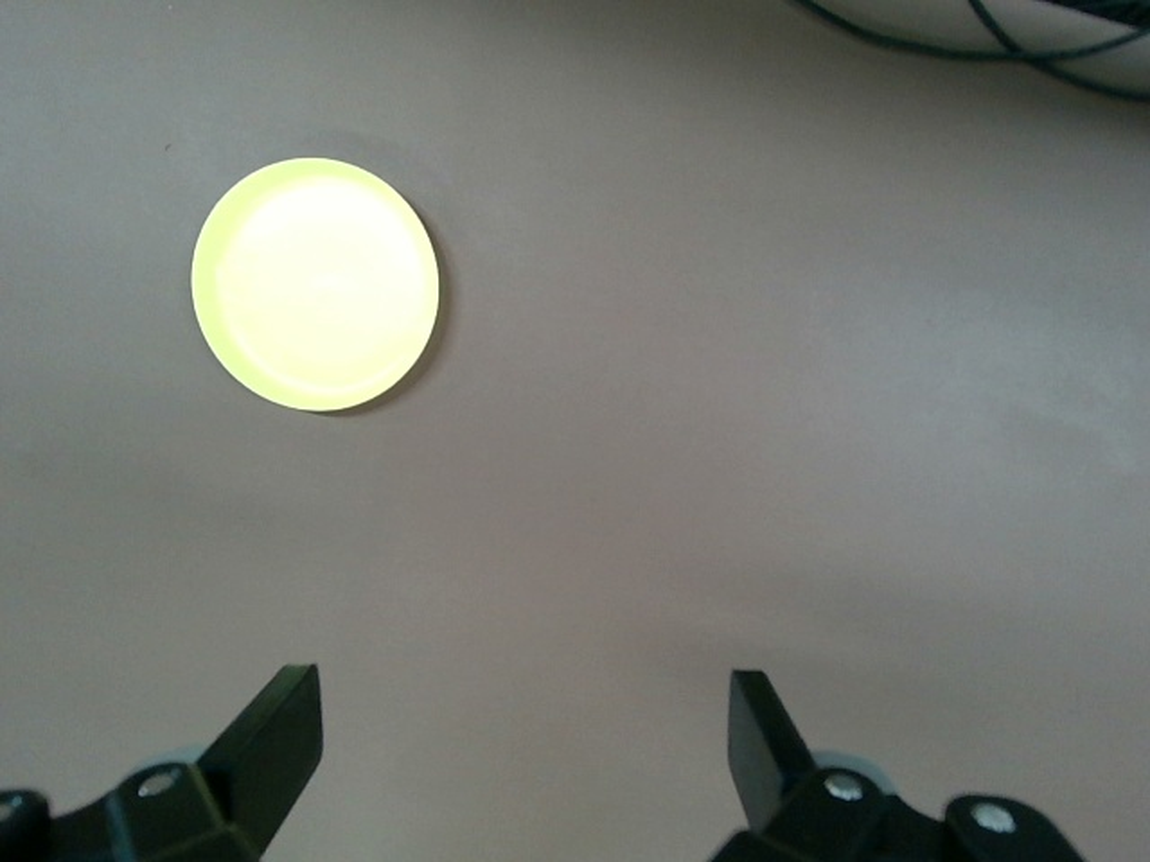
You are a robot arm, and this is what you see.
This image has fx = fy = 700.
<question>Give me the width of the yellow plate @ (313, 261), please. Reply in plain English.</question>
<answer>Looks like 18.5 centimeters.</answer>
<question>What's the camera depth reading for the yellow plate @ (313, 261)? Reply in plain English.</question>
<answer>It's about 52.5 centimeters away.</answer>
